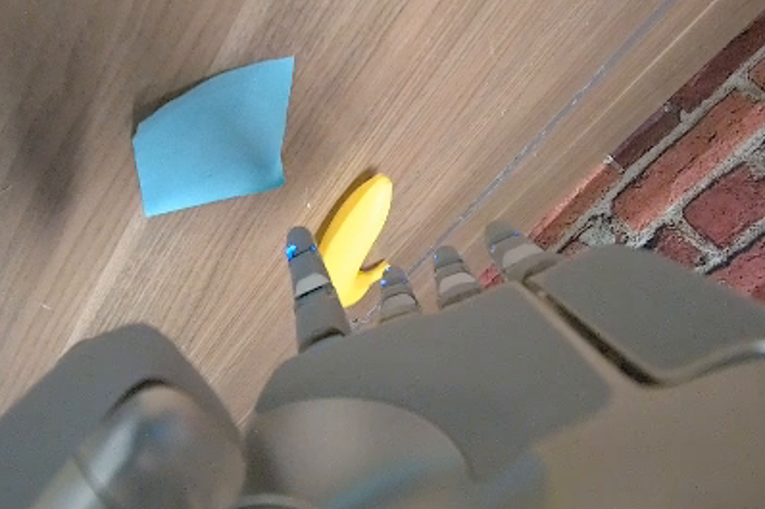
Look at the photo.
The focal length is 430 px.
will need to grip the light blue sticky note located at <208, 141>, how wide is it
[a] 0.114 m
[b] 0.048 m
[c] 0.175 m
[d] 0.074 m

[d]

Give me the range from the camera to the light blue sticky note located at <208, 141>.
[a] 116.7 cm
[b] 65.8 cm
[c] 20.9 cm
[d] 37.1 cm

[c]

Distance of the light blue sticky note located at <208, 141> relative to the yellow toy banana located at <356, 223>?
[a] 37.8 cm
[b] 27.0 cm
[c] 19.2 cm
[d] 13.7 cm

[d]

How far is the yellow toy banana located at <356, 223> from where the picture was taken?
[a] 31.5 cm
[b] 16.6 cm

[a]

